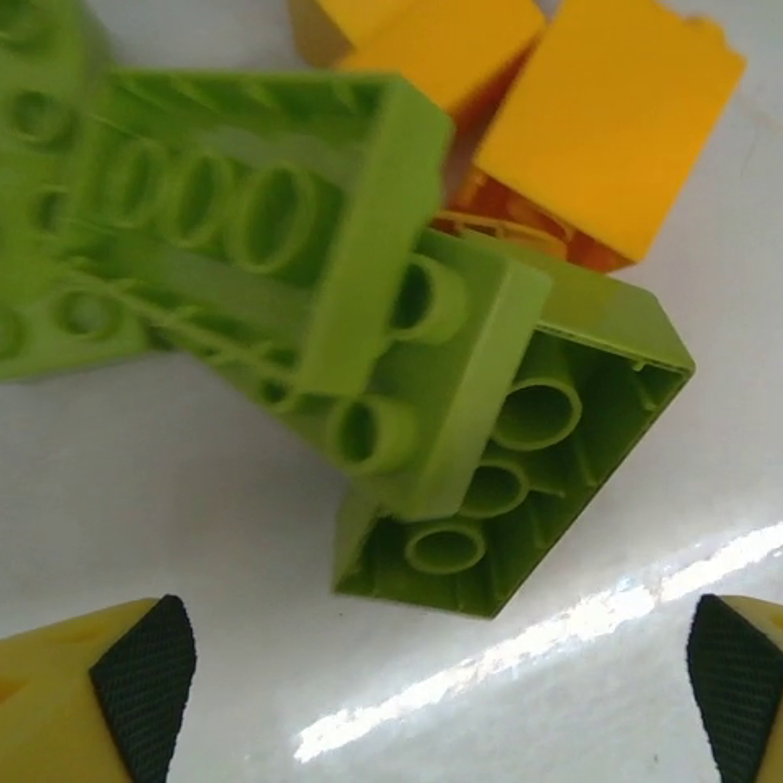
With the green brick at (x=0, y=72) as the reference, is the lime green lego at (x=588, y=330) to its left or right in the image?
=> right
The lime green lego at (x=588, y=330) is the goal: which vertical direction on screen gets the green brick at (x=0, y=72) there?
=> down
